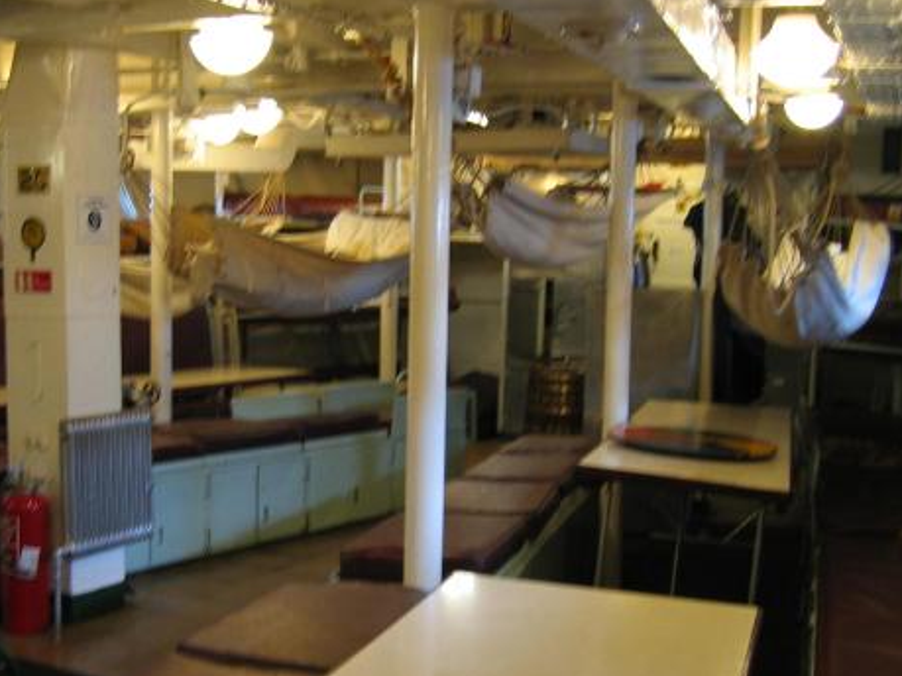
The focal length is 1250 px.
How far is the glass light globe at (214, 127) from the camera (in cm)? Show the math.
Endpoints: (187, 126), (241, 126)
Real span ≈ 38.3 cm
Apparent span = 241 − 187 = 54 px
Distance = focal length × real span ÷ apparent span = 1250 × 38.3 ÷ 54 = 886.6 cm
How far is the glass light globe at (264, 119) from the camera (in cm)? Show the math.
Endpoints: (240, 116), (283, 116)
Real span ≈ 29.9 cm
Apparent span = 283 − 240 = 43 px
Distance = focal length × real span ÷ apparent span = 1250 × 29.9 ÷ 43 = 869.2 cm
